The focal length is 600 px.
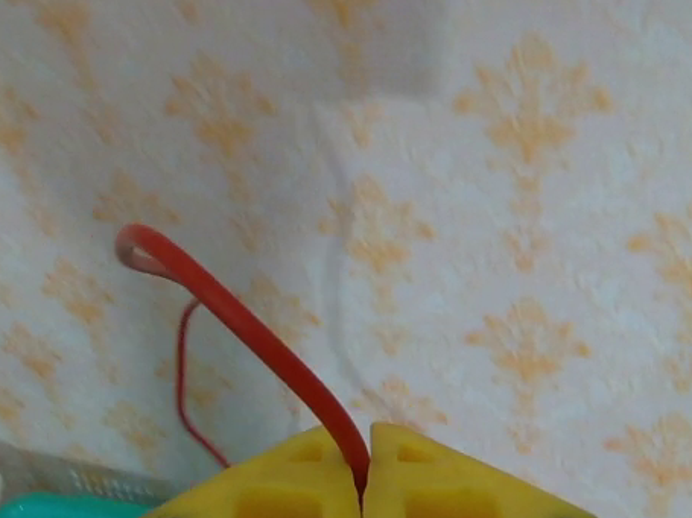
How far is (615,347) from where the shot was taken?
0.28m

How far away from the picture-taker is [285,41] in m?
0.25

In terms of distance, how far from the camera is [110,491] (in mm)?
524

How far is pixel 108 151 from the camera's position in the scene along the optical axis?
316 mm

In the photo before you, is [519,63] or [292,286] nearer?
[519,63]

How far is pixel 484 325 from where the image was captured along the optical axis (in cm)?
29.4

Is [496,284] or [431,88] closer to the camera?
[431,88]

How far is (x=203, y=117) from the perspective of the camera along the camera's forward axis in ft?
0.93

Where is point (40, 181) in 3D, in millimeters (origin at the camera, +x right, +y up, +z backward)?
(-177, 45, -347)

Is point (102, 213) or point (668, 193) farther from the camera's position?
point (102, 213)

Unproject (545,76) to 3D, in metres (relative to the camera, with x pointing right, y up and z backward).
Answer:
(0.075, 0.069, -0.219)

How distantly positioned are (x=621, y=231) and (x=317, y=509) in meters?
0.21

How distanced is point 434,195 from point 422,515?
0.666ft

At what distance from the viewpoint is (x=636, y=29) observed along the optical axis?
19.9 centimetres

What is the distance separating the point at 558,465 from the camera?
329 mm

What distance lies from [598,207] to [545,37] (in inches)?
2.90

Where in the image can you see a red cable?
(233, 309)

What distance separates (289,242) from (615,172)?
0.519ft
